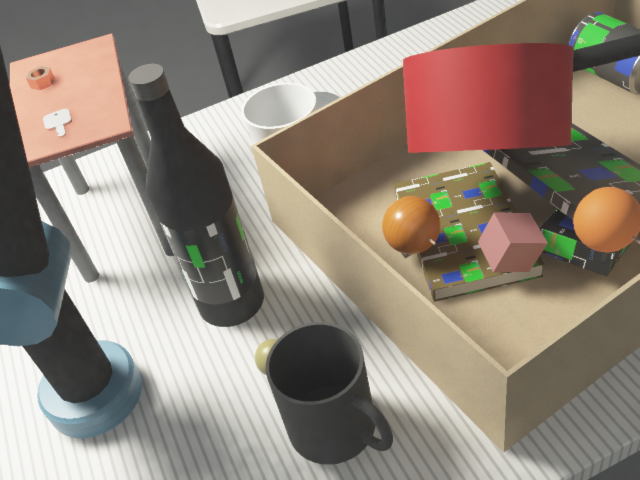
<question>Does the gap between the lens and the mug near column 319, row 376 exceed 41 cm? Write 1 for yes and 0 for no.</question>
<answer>1</answer>
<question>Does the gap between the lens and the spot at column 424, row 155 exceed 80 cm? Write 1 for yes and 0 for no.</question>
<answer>1</answer>
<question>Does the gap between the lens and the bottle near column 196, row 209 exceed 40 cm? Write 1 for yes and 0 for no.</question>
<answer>1</answer>
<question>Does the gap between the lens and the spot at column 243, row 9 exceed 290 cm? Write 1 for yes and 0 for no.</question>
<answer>0</answer>
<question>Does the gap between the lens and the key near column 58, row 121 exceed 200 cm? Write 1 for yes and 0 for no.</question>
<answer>0</answer>
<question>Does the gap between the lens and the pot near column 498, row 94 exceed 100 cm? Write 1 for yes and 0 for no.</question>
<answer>0</answer>
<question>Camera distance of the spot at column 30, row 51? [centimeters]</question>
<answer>271 cm.</answer>
